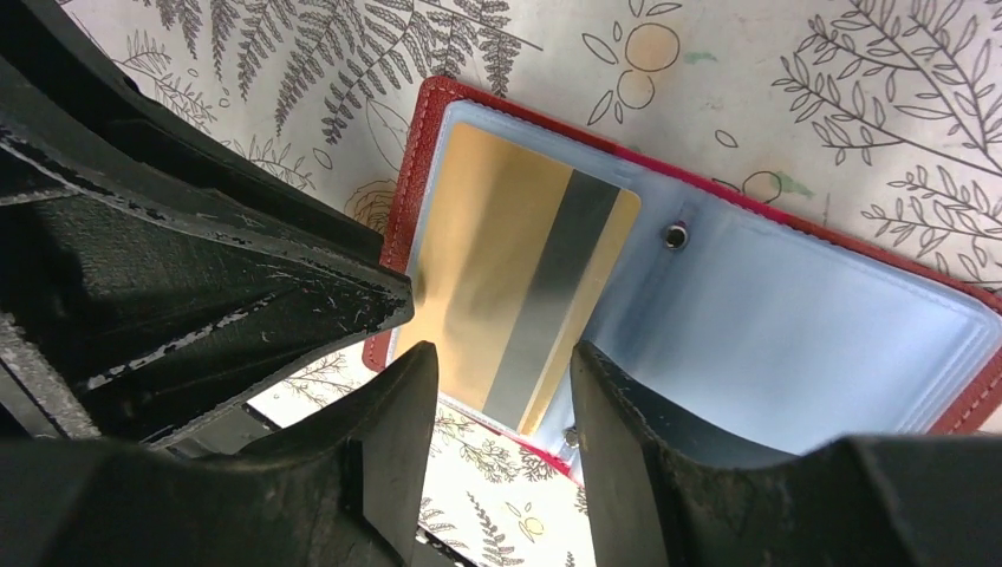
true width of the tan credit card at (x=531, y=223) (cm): 6
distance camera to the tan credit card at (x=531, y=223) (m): 0.14
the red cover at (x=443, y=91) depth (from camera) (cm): 15
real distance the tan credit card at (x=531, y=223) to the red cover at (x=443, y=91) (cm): 5
